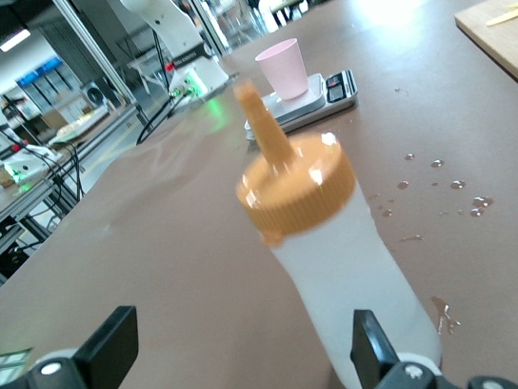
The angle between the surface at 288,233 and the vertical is 0°.
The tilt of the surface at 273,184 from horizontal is 25°.
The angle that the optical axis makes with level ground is 27°.
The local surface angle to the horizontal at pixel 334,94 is 1°.
